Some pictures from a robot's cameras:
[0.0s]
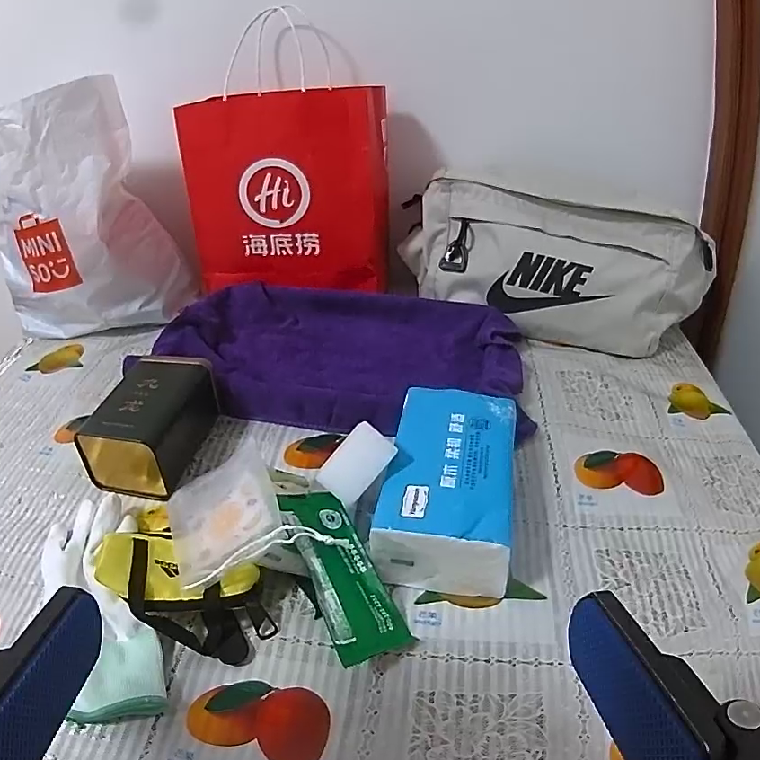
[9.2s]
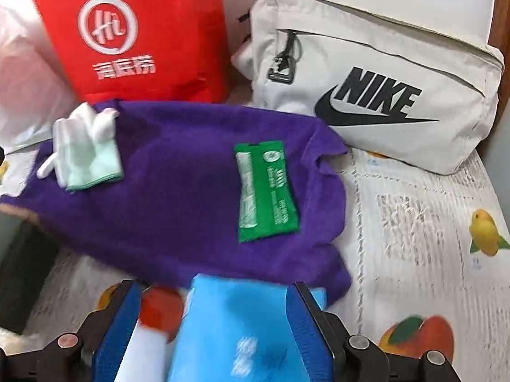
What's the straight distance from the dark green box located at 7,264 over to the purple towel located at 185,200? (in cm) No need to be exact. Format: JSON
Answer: {"answer_cm": 19}
